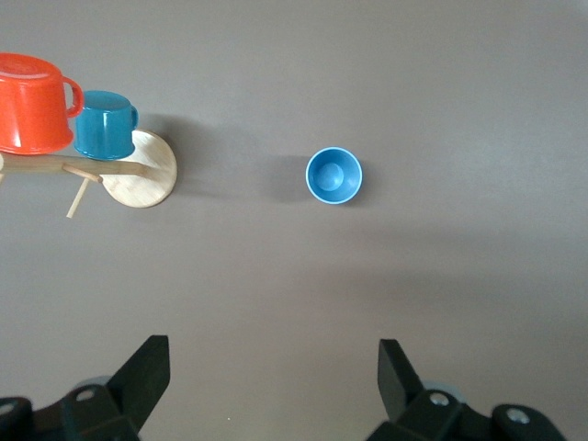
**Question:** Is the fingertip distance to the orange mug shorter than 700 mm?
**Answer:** yes

